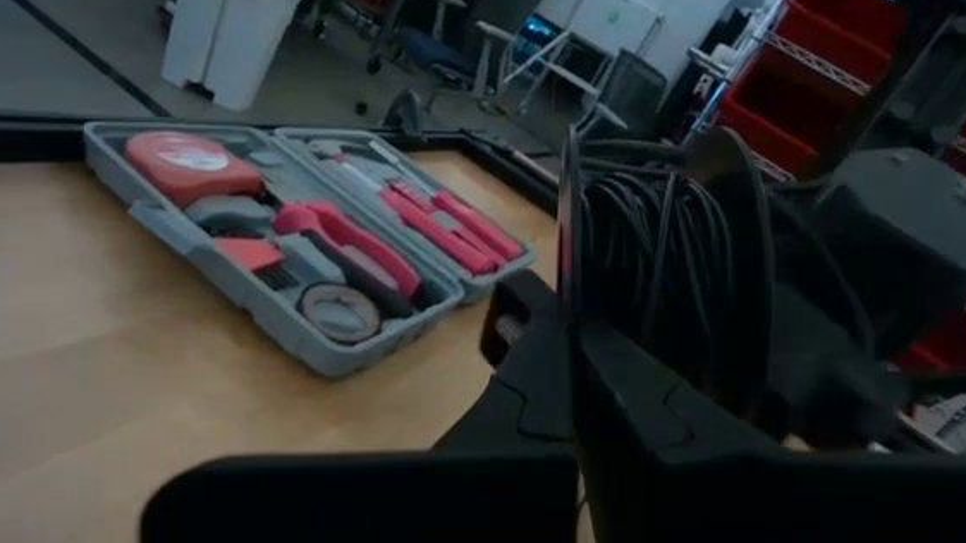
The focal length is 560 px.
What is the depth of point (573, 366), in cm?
8.4
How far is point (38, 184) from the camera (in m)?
0.276
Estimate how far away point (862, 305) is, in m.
0.208
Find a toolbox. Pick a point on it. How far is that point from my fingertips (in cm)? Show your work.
Where the fingertips would meet: at (572, 335), depth ≈ 11.0 cm
Toolbox: at (342, 286), depth ≈ 30.0 cm
Forward = object depth - fingertip depth = 30.0 - 11.0 = 19.0 cm
Right of the fingertips ≈ -10.6 cm
Down from the fingertips ≈ 0.7 cm
Straight-line distance = sqrt(forward^2 + right^2 + down^2) = sqrt(19.0^2 + (-10.6)^2 + 0.7^2) = 21.8 cm
